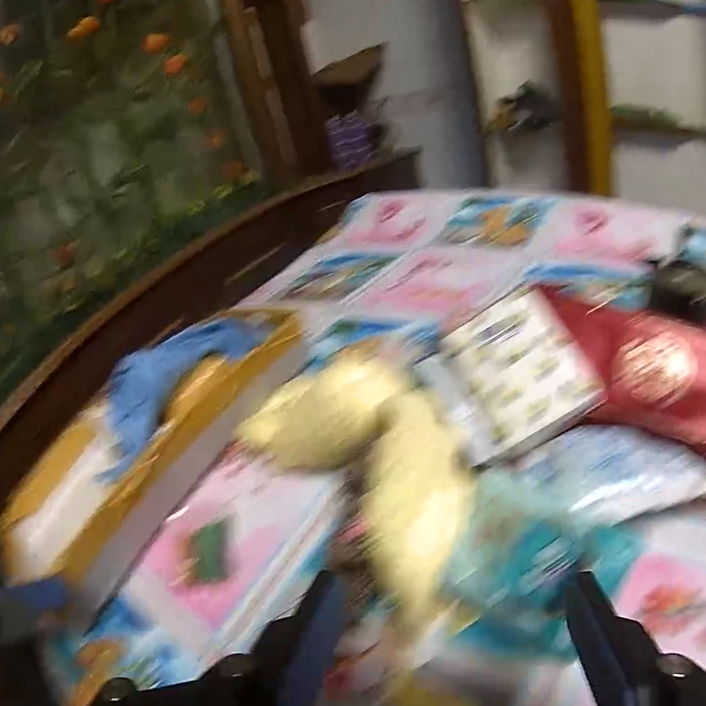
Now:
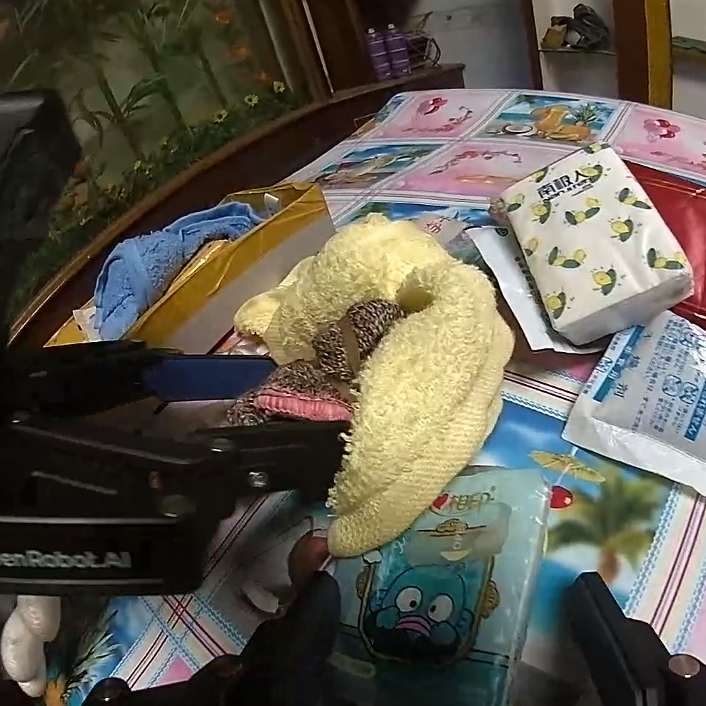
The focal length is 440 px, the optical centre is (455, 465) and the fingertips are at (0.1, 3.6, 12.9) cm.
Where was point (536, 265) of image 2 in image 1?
[480, 401]
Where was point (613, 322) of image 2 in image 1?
[542, 438]
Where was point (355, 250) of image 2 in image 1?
[340, 390]
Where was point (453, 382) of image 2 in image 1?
[425, 496]
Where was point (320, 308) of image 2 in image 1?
[314, 434]
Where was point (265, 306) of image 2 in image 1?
[265, 427]
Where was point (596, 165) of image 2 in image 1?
[525, 310]
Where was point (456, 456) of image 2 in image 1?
[436, 550]
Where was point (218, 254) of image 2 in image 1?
[224, 375]
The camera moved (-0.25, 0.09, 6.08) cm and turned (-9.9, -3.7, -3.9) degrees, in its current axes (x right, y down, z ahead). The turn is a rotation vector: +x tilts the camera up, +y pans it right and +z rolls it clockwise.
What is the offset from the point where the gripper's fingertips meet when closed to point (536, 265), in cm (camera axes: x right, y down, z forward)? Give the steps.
Match in image 1: (480, 401)
Lens distortion: too large to triangulate
Depth ≈ 14.7 cm
Right of the camera ≈ 3.0 cm
Down from the camera ≈ -7.3 cm
From the fingertips = (right, down, depth) − fingertips = (3.0, -7.3, 14.7) − (0.1, 3.6, 12.9) = (2.9, -10.9, 1.8) cm
Between the fingers? no
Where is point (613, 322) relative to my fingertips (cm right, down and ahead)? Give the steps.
Match in image 1: (542, 438)
Lens distortion: too large to triangulate
Depth ≈ 14.2 cm
Right of the camera ≈ 5.6 cm
Down from the camera ≈ -5.0 cm
From the fingertips = (right, down, depth) − fingertips = (5.6, -5.0, 14.2) − (0.1, 3.6, 12.9) = (5.5, -8.6, 1.3) cm
Between the fingers? no
